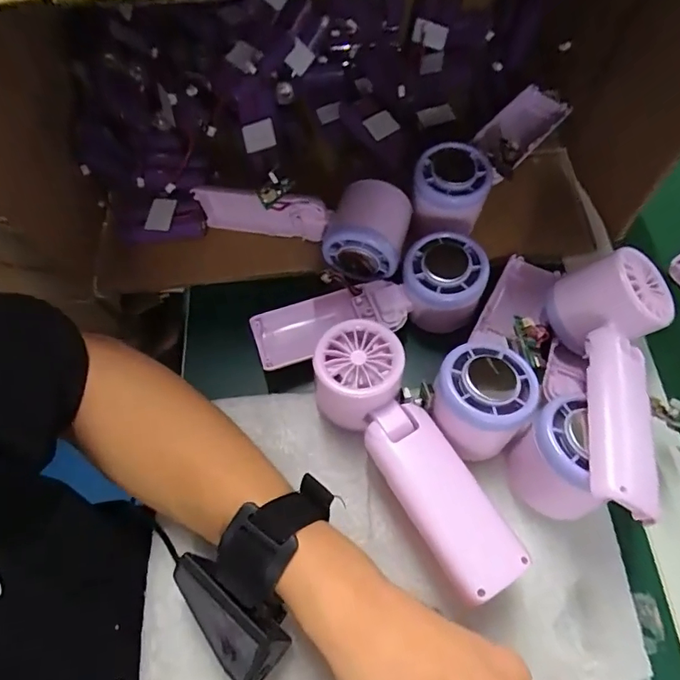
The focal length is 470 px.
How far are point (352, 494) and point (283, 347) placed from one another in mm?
109

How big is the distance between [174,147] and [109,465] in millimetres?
267

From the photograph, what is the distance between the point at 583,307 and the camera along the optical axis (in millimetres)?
301

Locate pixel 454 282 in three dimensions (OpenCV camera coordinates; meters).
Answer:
(0.075, -0.038, 0.311)

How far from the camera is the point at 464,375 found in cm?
27.4

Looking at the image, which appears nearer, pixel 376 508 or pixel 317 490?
pixel 317 490

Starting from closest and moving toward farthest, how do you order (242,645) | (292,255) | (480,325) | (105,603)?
(242,645)
(105,603)
(480,325)
(292,255)

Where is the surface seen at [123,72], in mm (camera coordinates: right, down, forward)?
(-168, -207, 364)

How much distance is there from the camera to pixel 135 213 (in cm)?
38.4

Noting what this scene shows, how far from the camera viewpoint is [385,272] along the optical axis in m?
0.346

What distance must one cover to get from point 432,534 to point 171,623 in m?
0.159

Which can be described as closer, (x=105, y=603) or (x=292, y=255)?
(x=105, y=603)

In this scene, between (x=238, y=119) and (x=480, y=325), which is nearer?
(x=480, y=325)

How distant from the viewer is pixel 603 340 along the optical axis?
28.2 centimetres

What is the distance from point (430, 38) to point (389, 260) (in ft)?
0.792

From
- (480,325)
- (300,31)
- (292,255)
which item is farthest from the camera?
(300,31)

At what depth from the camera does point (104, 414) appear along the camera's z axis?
270 millimetres

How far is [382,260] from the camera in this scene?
0.338 m

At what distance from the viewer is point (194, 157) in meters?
0.397

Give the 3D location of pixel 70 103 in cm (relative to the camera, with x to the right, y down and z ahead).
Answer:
(-20.5, -18.0, 35.7)

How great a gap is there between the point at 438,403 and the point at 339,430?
7.0 centimetres

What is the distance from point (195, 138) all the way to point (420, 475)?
0.315 meters

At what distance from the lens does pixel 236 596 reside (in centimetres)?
24.2
